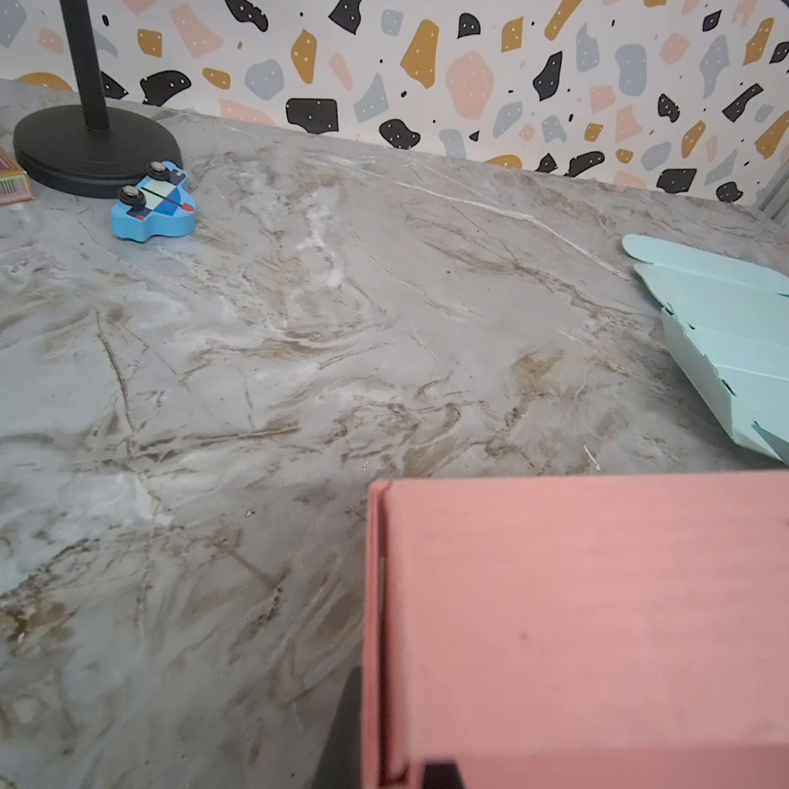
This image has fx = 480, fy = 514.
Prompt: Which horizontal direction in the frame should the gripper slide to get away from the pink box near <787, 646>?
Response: left

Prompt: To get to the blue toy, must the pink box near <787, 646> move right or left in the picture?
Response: left

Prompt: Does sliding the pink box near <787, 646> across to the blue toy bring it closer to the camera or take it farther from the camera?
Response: farther

